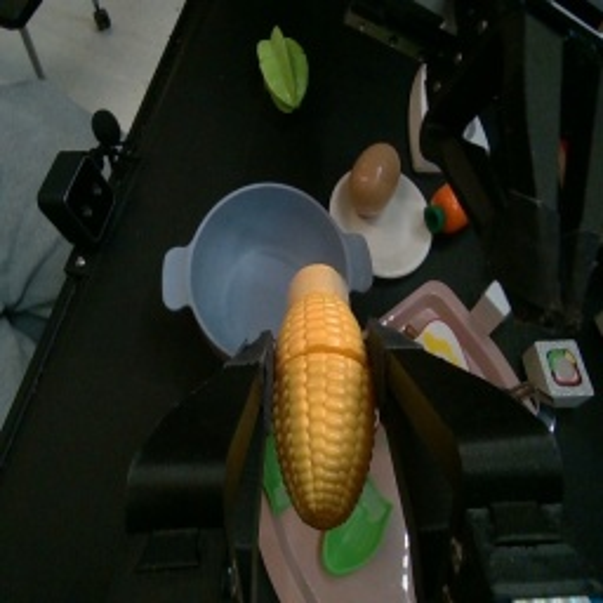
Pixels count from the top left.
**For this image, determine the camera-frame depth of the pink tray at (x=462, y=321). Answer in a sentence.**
The pink tray at (x=462, y=321) has a depth from the camera of 33.7 cm.

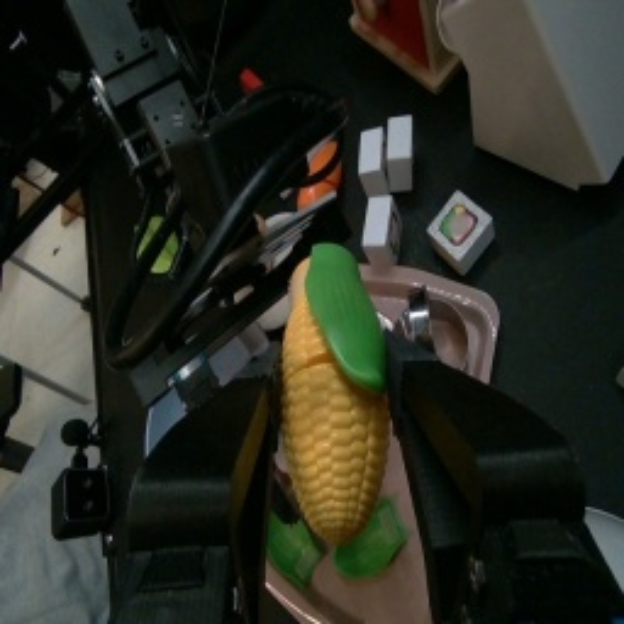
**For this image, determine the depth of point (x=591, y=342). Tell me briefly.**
Point (x=591, y=342) has a depth from the camera of 27.8 cm.

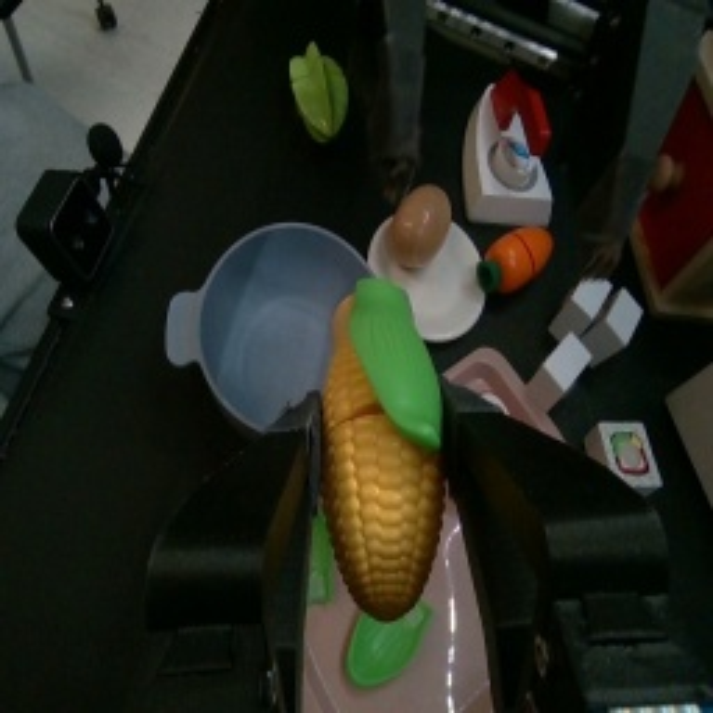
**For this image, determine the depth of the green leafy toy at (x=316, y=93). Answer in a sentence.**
The green leafy toy at (x=316, y=93) has a depth from the camera of 42.6 cm.

